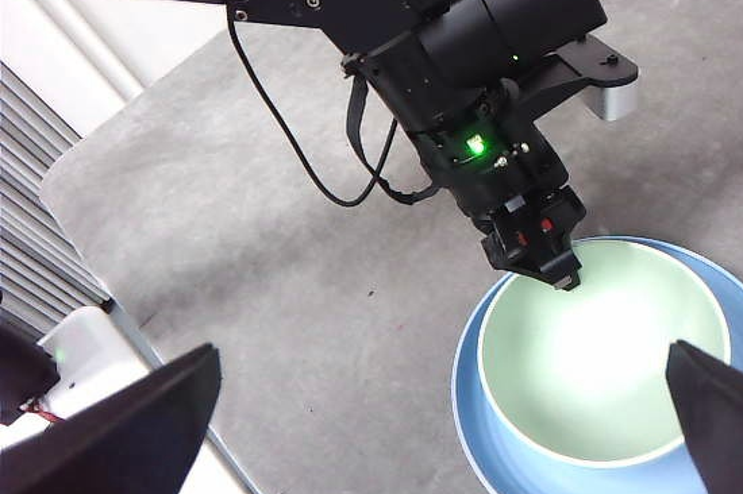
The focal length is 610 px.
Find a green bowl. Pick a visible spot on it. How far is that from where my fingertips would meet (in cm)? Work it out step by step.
Where the fingertips would meet: pixel (447, 361), depth ≈ 12.3 cm
Green bowl: pixel (572, 362), depth ≈ 38.2 cm
Ahead = object depth - fingertip depth = 38.2 - 12.3 = 25.9 cm
Right of the fingertips ≈ 8.0 cm
Down from the fingertips ≈ 6.3 cm
Straight-line distance = sqrt(ahead^2 + right^2 + down^2) = sqrt(25.9^2 + 8.0^2 + 6.3^2) = 27.8 cm
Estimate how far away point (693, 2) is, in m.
0.583
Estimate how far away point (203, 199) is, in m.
0.619
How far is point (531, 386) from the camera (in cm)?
37.4
